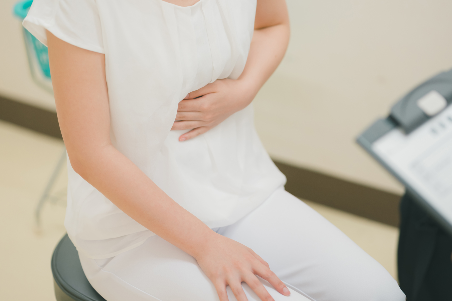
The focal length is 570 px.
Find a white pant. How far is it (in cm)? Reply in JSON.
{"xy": [272, 241], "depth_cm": 99.9}
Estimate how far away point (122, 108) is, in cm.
88.2
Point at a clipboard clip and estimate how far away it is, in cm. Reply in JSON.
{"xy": [430, 97], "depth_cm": 74.5}
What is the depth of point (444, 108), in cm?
75.0
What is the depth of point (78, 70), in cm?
83.3
